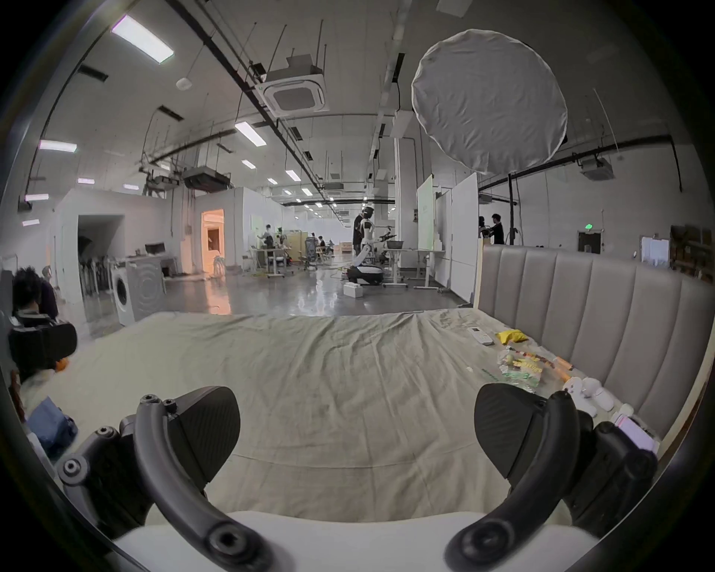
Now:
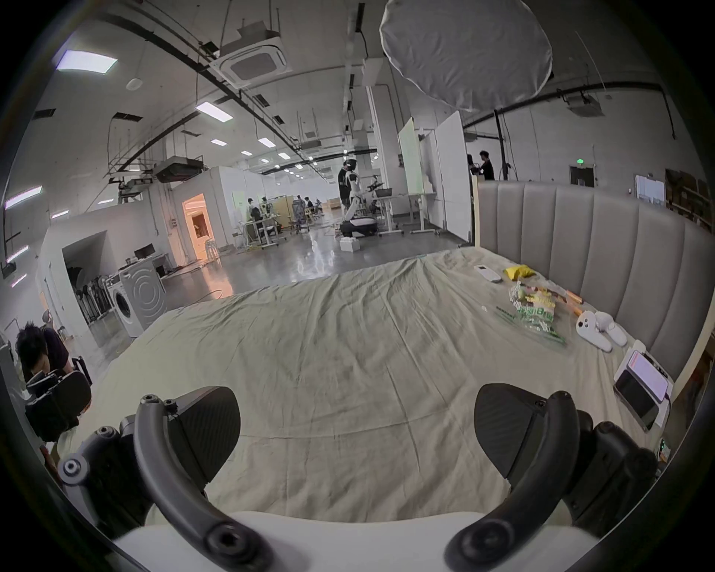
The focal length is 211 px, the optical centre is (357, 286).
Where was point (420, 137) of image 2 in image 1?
[437, 195]
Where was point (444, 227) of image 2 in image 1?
[448, 286]
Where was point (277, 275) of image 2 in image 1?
[277, 305]
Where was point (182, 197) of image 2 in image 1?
[203, 207]
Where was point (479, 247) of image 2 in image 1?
[476, 309]
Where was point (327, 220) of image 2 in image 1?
[336, 262]
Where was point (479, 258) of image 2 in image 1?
[474, 320]
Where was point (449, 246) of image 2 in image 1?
[450, 305]
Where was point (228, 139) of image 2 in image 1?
[257, 163]
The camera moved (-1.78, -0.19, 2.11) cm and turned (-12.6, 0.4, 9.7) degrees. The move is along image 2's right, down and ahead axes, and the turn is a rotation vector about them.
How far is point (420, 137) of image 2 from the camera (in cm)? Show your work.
Same point in image 1: (437, 195)
Lens distortion: too large to triangulate
Estimated depth ≈ 338.7 cm
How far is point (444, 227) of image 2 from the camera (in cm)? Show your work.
Same point in image 1: (448, 286)
Lens distortion: small
With the camera's turn undone = (448, 286) rotated by (12.6, -0.4, -9.7) degrees = (444, 223)
Shift in y = 223 - 227 = -4 px, too small to triangulate
Estimated depth ≈ 338.2 cm
